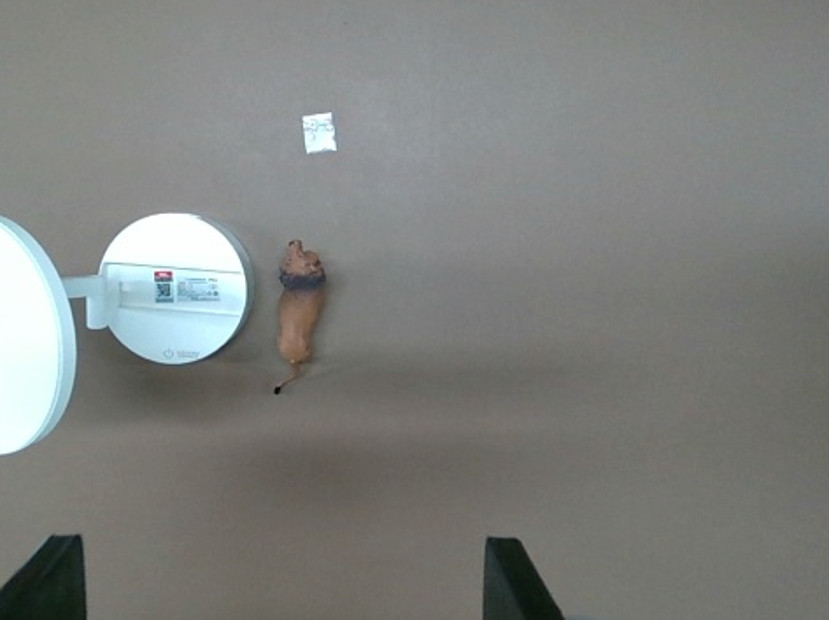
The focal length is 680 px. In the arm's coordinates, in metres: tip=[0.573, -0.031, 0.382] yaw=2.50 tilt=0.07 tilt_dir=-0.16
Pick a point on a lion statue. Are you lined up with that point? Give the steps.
Lion statue: at (298, 321)
Going straight down, the gripper lands at: (349, 314)
Offset right in the picture ≈ -0.036 m
Offset up in the picture ≈ 0.002 m
Picture right, in the arm's axes = (cos(yaw), sin(yaw)) = (cos(2.50), sin(2.50)) = (-0.801, 0.598)
Picture up, in the arm's axes = (-sin(yaw), cos(yaw)) = (-0.598, -0.801)
Move = offset right × picture right + offset up × picture up = -0.036 × (-0.801, 0.598) + 0.002 × (-0.598, -0.801) = (0.028, -0.023) m
Target = tip + move = (0.573, -0.031) + (0.028, -0.023) = (0.601, -0.054) m
Distance to move = √(0.028² + (-0.023)²) = 0.036 m
Lined up (within 0.02 m)? 0.036 ≥ 0.02, so no
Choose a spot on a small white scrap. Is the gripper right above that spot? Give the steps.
Small white scrap: at (319, 132)
Going straight down, the gripper lands at: (349, 314)
Offset right in the picture ≈ -0.021 m
Offset up in the picture ≈ 0.144 m
Picture right, in the arm's axes = (cos(yaw), sin(yaw)) = (cos(2.50), sin(2.50)) = (-0.801, 0.598)
Picture up, in the arm's axes = (-sin(yaw), cos(yaw)) = (-0.598, -0.801)
Move = offset right × picture right + offset up × picture up = -0.021 × (-0.801, 0.598) + 0.144 × (-0.598, -0.801) = (-0.069, -0.128) m
Target = tip + move = (0.573, -0.031) + (-0.069, -0.128) = (0.504, -0.159) m
Distance to move = √((-0.069)² + (-0.128)²) = 0.145 m
Lined up (within 0.02 m)? 0.145 ≥ 0.02, so no
